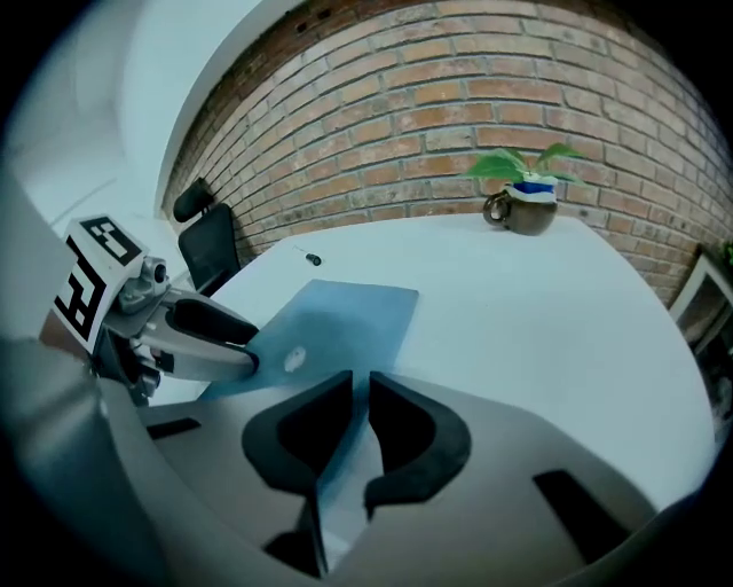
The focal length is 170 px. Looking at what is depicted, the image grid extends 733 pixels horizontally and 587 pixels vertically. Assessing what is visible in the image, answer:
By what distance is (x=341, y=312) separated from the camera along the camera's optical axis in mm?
179

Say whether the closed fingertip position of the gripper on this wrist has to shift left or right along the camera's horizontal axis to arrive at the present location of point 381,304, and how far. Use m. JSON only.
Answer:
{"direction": "right", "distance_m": 0.026}

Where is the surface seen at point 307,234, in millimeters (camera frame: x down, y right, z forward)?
(-160, -166, 488)

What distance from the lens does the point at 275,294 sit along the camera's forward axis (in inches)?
10.29

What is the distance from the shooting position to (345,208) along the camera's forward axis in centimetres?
53.1

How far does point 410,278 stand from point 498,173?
185 millimetres

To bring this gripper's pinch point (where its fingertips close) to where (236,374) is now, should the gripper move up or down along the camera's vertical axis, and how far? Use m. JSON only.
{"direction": "down", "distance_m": 0.023}

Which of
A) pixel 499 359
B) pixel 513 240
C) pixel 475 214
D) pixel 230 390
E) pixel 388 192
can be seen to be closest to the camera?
pixel 499 359

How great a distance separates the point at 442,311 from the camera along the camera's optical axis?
6.03 inches

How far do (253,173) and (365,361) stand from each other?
809 millimetres

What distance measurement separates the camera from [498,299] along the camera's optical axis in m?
0.142

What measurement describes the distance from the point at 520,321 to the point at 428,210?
407 millimetres

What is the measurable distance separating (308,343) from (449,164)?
479 millimetres

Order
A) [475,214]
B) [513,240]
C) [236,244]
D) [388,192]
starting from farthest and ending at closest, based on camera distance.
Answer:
[236,244]
[388,192]
[475,214]
[513,240]

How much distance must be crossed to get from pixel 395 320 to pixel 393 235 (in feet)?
0.673

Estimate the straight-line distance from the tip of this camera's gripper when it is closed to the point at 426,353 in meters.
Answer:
0.059

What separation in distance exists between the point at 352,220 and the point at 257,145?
47.5cm

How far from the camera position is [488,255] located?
0.196 meters

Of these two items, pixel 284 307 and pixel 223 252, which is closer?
pixel 284 307

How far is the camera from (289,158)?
47.7 centimetres

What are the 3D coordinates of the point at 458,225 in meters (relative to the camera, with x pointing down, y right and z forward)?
(-0.116, 0.174, 0.285)

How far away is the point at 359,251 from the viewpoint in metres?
0.298

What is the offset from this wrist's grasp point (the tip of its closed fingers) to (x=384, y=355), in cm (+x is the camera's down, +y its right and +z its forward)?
(0.1, 2.3, 2.6)

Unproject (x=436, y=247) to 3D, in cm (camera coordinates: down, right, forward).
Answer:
(-6.2, 10.9, 24.4)

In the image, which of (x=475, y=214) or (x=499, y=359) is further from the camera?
(x=475, y=214)

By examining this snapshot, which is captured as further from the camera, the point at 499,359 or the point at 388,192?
the point at 388,192

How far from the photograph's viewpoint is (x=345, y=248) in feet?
1.070
